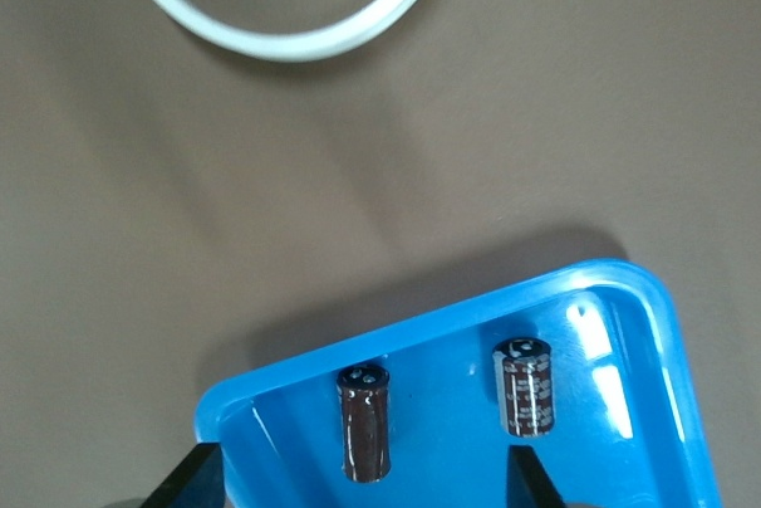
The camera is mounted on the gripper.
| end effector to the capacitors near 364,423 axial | 3.8 inches |
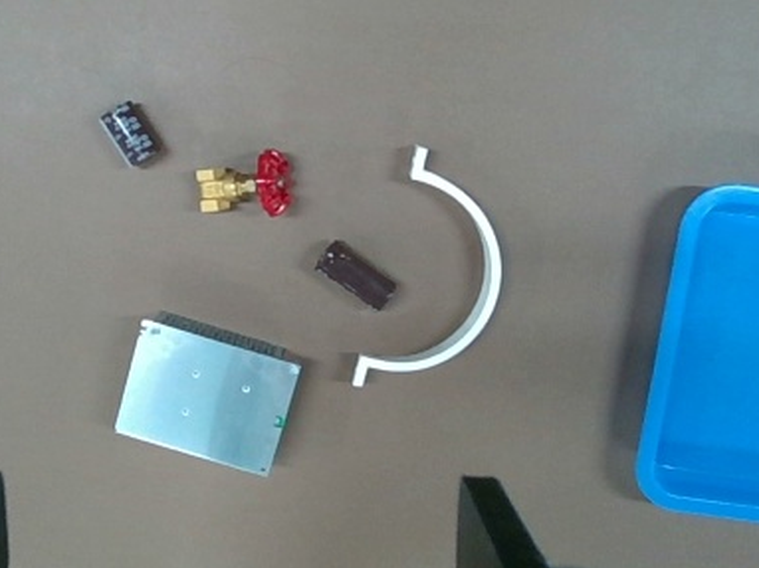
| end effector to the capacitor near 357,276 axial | 17.4 inches |
